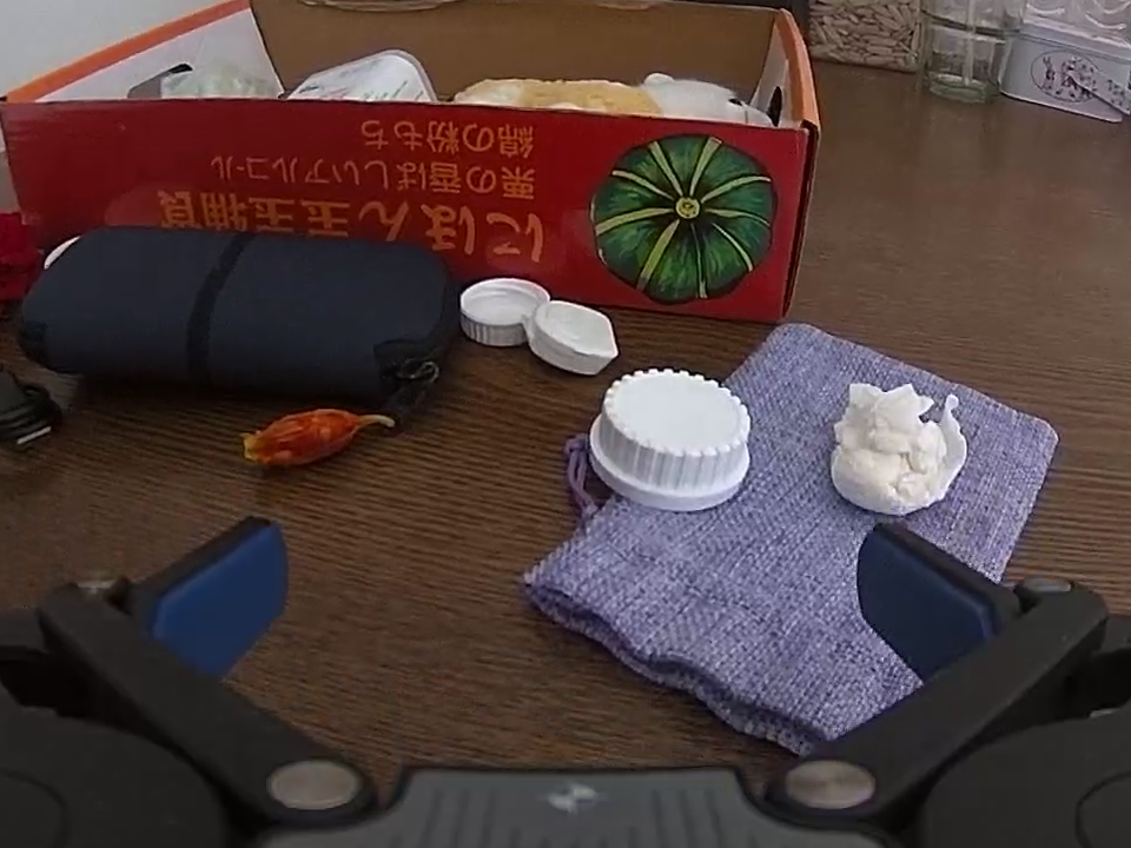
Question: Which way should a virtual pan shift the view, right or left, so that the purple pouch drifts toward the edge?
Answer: left

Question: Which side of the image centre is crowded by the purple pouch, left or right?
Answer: right

